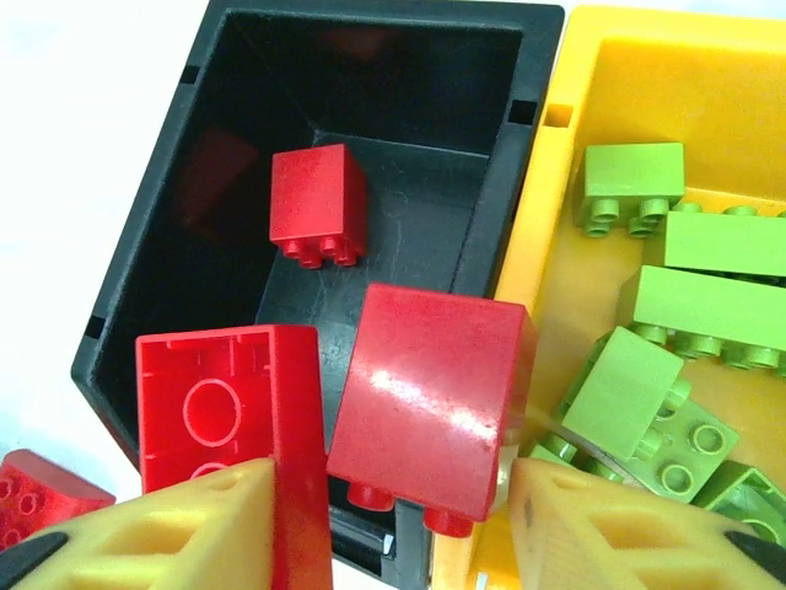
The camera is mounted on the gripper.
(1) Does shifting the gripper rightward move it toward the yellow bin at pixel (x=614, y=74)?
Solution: Yep
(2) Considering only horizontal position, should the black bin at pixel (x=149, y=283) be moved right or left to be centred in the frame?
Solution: Right
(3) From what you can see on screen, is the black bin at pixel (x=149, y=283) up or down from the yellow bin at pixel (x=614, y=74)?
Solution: Down
